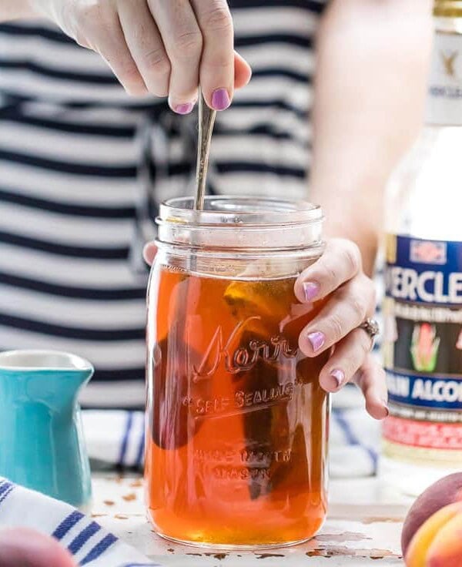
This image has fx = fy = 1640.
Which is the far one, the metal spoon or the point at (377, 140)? The point at (377, 140).
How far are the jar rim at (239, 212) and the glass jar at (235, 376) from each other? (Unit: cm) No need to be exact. About 11 centimeters.
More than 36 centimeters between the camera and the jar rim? Yes.
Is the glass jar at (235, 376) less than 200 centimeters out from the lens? Yes.
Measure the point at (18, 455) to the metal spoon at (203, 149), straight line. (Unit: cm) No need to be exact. About 18 centimeters.
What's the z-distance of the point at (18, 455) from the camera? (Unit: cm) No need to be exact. About 83 centimeters.
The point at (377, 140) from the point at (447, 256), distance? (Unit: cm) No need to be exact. About 38 centimeters.
